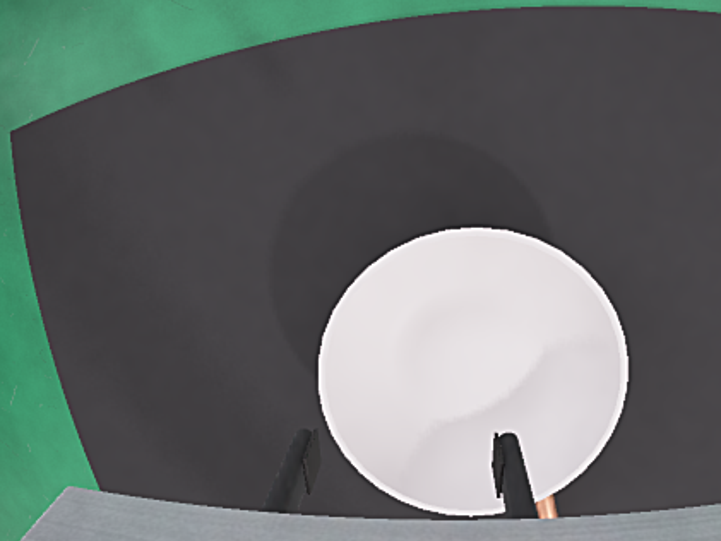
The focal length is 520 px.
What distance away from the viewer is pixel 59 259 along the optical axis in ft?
0.841

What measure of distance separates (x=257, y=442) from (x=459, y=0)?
231mm

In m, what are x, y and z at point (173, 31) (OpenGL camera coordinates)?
(-0.092, 0.116, -0.226)

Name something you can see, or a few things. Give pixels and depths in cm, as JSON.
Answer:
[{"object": "bowl", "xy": [471, 368], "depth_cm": 22.6}]

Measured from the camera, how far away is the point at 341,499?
0.255 metres

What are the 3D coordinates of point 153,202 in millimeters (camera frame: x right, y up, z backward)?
(-101, 34, -241)

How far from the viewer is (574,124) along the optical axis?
20.3cm

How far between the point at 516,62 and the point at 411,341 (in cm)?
13.0

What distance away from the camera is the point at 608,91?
0.198 m

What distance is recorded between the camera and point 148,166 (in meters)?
0.238

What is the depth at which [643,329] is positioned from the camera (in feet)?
0.700

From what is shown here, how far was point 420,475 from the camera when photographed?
0.221 metres

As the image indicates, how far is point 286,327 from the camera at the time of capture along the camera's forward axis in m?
0.241
